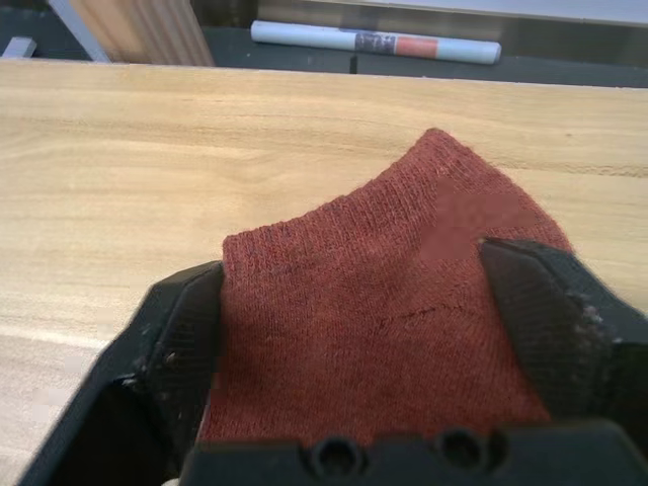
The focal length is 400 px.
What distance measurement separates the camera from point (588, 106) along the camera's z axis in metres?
0.13

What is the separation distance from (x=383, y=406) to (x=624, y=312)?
5.3 centimetres

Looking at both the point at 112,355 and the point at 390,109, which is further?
the point at 390,109

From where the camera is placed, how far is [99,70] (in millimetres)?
160

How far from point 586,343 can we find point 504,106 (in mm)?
94

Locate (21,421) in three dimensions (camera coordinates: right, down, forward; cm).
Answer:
(-8.5, 5.0, 10.9)

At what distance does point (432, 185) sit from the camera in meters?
0.11

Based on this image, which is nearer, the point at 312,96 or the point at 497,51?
the point at 312,96

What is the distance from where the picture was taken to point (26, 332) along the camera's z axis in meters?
0.12

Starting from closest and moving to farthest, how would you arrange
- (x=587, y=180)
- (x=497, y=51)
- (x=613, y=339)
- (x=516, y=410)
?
1. (x=613, y=339)
2. (x=516, y=410)
3. (x=587, y=180)
4. (x=497, y=51)

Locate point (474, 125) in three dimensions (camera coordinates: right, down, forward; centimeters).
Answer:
(4.9, -3.9, 13.3)

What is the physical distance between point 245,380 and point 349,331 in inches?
1.09

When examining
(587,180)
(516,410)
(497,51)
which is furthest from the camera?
(497,51)

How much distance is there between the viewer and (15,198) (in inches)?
5.43

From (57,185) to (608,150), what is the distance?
0.606 feet

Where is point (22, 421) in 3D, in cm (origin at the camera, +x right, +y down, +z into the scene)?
(-8.4, 5.0, 10.9)

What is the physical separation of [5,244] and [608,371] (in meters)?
0.17

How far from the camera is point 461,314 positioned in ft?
0.33

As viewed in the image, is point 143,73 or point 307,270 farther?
point 143,73

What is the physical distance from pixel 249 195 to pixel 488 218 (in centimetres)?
7.2

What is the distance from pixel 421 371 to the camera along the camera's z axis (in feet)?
0.31

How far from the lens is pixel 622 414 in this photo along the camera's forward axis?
63mm

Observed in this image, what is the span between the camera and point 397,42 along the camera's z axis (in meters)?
0.88
